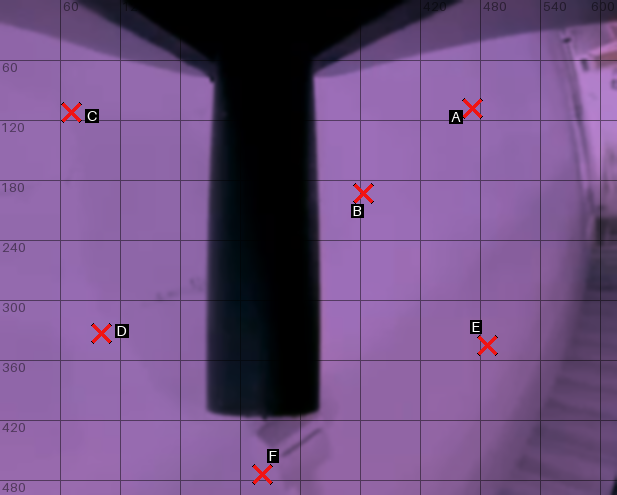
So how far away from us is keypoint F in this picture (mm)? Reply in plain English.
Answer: Looks like 403 millimetres.
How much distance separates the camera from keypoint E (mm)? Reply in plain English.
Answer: Somewhere near 867 millimetres.
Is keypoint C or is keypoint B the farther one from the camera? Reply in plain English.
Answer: Keypoint B is the farther one.
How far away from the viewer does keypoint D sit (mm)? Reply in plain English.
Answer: I'd say 277 millimetres.
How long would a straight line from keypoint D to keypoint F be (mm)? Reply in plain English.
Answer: Looks like 307 millimetres.
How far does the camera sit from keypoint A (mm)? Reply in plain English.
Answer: It's 800 millimetres away.
